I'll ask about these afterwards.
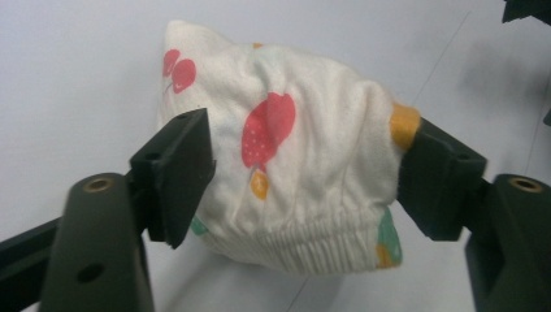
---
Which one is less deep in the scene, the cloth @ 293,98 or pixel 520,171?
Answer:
The cloth @ 293,98
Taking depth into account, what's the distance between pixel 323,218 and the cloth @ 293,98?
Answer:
4.3 centimeters
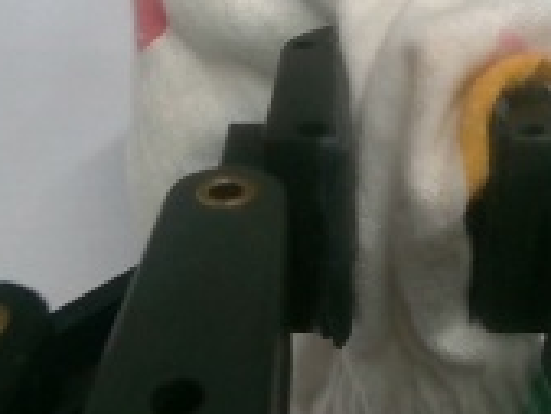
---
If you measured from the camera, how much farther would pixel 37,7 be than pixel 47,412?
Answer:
14.7 centimeters
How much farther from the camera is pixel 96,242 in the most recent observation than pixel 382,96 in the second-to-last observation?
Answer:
8.8 centimeters
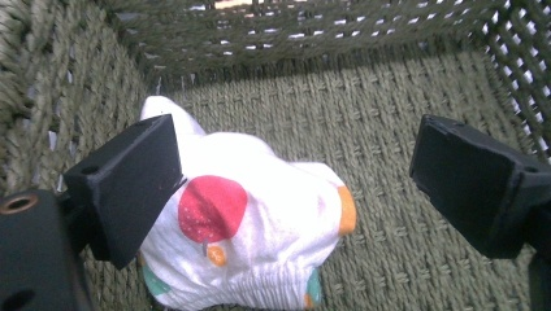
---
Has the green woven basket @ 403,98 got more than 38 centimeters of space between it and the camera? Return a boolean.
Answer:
False
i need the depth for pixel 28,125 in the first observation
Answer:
14.5 centimeters
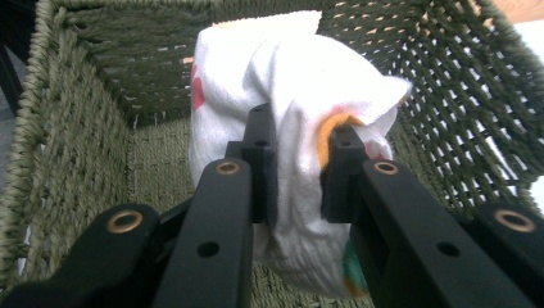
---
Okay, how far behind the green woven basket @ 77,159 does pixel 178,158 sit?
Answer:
8.4 centimeters
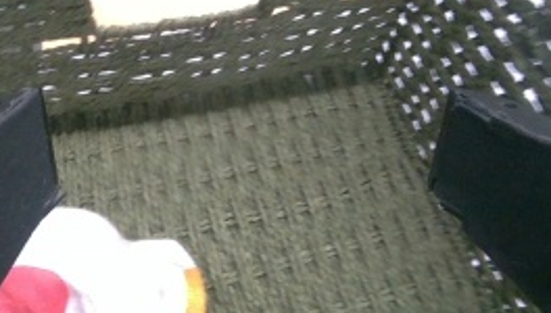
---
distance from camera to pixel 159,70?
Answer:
22.2 centimeters
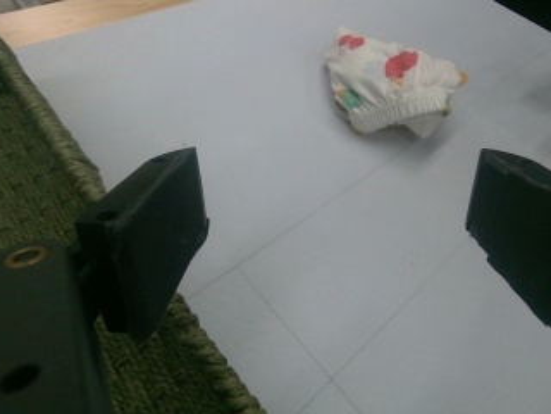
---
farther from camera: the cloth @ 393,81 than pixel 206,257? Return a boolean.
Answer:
True
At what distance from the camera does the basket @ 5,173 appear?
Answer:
27.4 centimeters
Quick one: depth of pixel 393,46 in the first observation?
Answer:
23.8 centimeters
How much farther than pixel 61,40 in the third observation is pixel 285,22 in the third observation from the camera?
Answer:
6.4 centimeters
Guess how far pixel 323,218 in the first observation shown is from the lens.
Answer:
9.0 centimeters
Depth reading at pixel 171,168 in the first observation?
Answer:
7.9 centimeters
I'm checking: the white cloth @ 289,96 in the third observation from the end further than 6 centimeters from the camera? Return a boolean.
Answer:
True
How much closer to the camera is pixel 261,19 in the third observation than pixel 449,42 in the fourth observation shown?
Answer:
2.8 centimeters
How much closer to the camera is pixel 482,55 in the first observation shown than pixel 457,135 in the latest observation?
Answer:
8.5 centimeters
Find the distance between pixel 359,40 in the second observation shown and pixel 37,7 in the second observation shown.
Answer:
14.7 centimeters
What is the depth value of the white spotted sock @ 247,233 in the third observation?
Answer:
12.0 centimeters
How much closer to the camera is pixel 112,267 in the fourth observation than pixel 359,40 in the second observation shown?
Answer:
4.8 centimeters
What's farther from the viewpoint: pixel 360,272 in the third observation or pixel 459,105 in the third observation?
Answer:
Pixel 459,105 in the third observation
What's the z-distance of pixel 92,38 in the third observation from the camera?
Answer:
13.4 centimeters
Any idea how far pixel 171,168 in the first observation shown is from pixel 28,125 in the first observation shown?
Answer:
12.1 centimeters
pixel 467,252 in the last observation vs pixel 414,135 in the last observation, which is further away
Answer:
Pixel 414,135 in the last observation
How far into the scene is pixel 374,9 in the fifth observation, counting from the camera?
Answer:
25.4 centimeters
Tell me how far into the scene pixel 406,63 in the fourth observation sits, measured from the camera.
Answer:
24.8 centimeters
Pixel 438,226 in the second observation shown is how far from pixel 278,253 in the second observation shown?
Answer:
2.8 centimeters
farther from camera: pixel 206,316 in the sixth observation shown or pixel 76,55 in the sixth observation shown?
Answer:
Pixel 76,55 in the sixth observation shown
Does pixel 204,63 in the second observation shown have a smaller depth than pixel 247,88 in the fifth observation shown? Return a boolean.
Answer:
True
